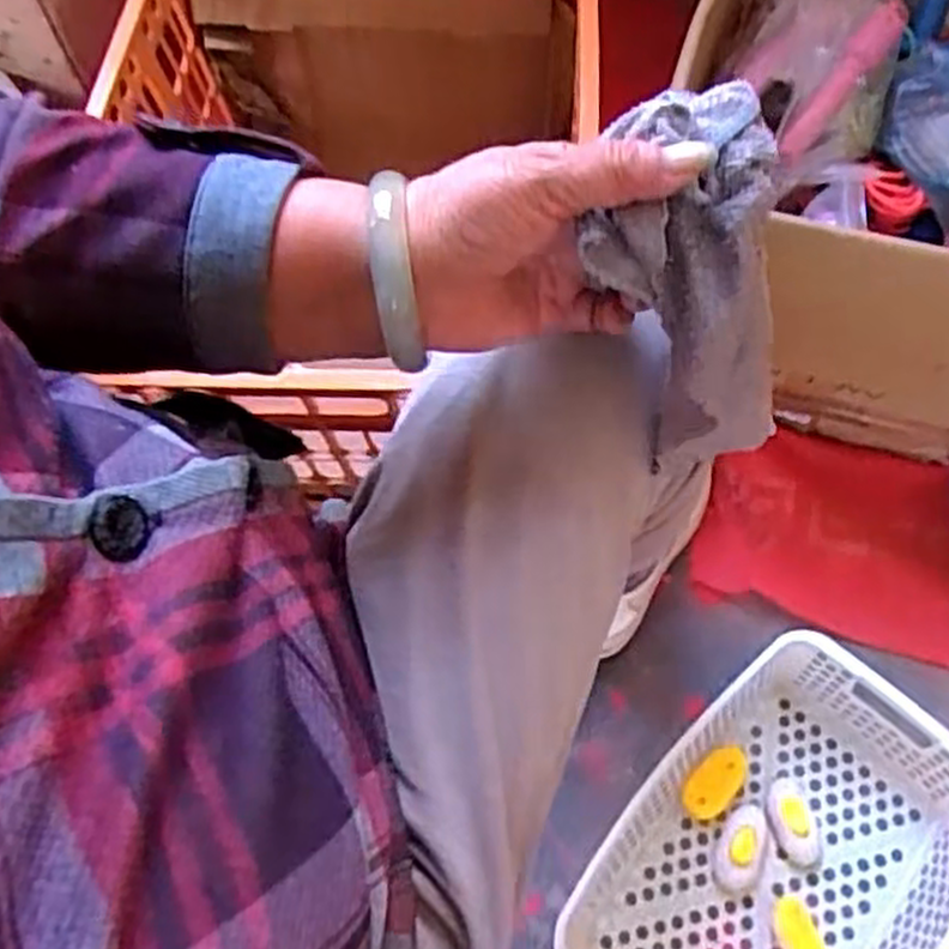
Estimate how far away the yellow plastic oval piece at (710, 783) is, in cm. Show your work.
Edge pixels: (746, 752), (686, 814)
Actual span: about 6.7 cm
Span in the image = sqrt((746 - 686)^2 + (814 - 752)^2) = 86 px
Focal length: about 950 px
Depth = focal length * actual span / span in the image = 950 * 6.7 / 86 = 74.0 cm
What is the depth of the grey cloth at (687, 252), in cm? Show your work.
Edge pixels: (675, 89), (675, 468)
Actual span: about 14.3 cm
Span in the image = 468 - 89 = 379 px
Depth = focal length * actual span / span in the image = 950 * 14.3 / 379 = 35.8 cm
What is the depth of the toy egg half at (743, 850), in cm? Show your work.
Edge pixels: (752, 804), (729, 894)
Actual span: about 6.9 cm
Span in the image = sqrt((752 - 729)^2 + (894 - 804)^2) = 93 px
Depth = focal length * actual span / span in the image = 950 * 6.9 / 93 = 70.5 cm
